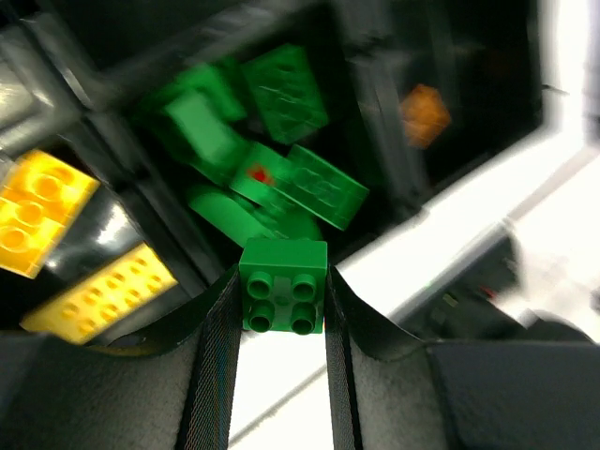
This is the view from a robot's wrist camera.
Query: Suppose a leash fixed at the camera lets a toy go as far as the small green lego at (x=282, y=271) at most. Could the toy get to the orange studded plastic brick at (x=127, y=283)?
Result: no
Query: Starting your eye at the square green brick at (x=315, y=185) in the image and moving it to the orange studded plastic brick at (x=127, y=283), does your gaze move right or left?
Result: left
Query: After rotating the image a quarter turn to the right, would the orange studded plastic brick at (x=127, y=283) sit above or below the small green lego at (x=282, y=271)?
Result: above
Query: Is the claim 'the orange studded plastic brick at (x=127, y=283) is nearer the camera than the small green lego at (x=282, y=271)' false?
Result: yes
